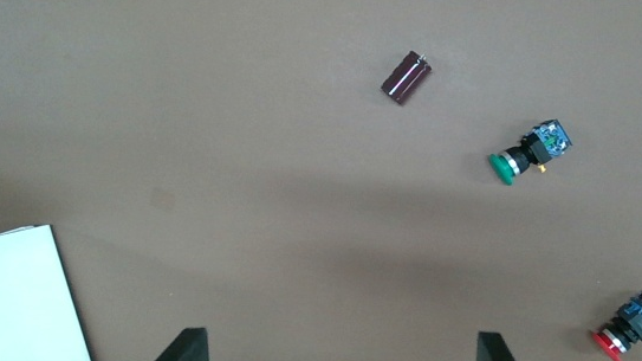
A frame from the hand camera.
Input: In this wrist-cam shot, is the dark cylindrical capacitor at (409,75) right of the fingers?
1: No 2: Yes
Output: 2
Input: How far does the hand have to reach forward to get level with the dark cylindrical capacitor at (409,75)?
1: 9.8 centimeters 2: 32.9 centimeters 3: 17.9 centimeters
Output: 2
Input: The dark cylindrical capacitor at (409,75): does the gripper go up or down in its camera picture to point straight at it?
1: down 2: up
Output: 2
